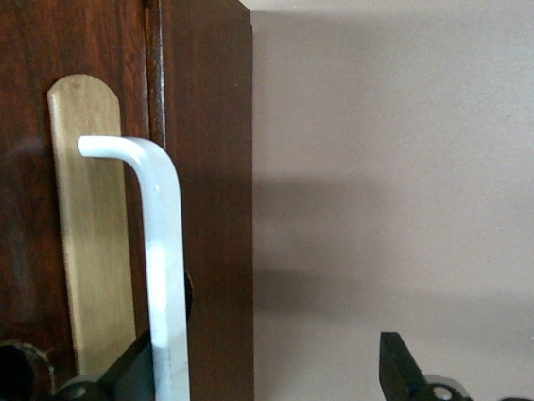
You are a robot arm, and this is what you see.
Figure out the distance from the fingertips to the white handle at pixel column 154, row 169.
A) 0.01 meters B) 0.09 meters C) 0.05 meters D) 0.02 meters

B

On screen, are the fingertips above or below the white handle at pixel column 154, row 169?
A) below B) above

A

